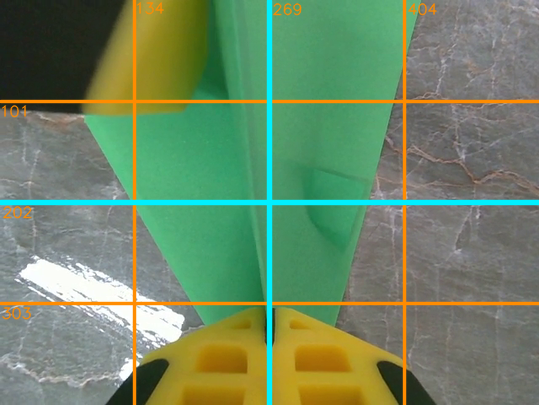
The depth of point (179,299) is 104mm.
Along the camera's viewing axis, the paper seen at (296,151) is 105mm out.
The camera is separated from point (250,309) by 87mm.
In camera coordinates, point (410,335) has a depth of 104mm.
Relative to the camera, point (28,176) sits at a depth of 105mm.
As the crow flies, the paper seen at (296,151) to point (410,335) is 69mm.
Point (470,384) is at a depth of 104mm.
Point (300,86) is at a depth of 105mm.
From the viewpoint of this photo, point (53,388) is 102mm away.
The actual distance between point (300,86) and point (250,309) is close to 69mm.
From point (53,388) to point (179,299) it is 48mm.
